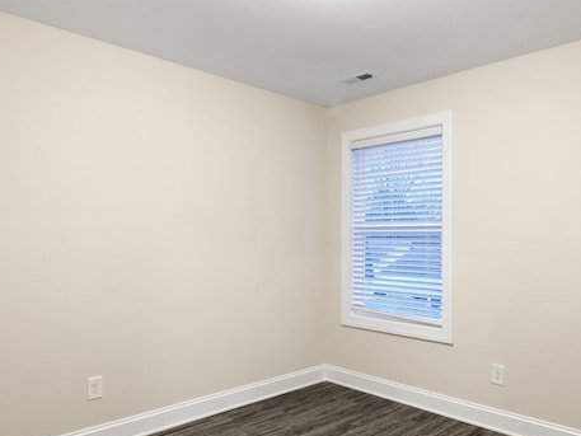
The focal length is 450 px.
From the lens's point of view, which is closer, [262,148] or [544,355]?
[544,355]

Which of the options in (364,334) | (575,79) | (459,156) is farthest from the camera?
(364,334)

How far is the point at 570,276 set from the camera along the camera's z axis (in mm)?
2645

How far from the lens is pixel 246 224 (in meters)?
3.63

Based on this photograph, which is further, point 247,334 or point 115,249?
point 247,334

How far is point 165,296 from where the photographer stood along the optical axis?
3156 millimetres

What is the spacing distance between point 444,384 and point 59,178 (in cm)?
291

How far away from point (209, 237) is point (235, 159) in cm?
65

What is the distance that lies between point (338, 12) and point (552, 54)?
142cm

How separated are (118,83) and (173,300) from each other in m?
1.47

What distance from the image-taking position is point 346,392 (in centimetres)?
375

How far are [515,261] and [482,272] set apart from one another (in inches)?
9.7

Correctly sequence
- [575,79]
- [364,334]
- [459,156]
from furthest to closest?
[364,334] → [459,156] → [575,79]

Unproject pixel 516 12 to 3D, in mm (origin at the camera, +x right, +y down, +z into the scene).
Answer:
(1202, -1092, 2366)

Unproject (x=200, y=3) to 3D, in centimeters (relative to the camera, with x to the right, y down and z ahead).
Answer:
(-46, -110, 243)

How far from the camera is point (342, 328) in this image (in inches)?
158

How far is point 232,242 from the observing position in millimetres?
3543

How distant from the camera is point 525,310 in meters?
2.84

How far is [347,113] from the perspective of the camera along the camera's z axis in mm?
4081

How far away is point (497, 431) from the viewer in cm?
288

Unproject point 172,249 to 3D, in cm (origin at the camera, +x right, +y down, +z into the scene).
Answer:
(-81, 22, 321)

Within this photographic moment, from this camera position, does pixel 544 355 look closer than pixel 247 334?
Yes

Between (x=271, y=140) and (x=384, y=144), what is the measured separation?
95cm
